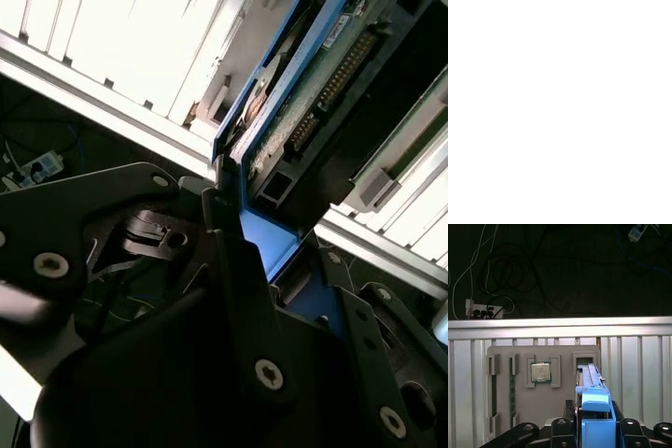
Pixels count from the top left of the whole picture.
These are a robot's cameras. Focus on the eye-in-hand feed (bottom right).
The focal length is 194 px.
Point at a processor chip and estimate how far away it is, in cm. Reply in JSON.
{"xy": [541, 372], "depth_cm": 34.6}
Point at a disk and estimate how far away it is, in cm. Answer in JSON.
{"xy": [591, 382], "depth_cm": 17.5}
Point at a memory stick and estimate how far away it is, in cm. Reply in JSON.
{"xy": [512, 389], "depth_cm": 34.1}
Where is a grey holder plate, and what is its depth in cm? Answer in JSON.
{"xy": [503, 419], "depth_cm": 35.5}
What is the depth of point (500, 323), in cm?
36.4
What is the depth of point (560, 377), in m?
0.35
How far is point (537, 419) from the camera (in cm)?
35.9
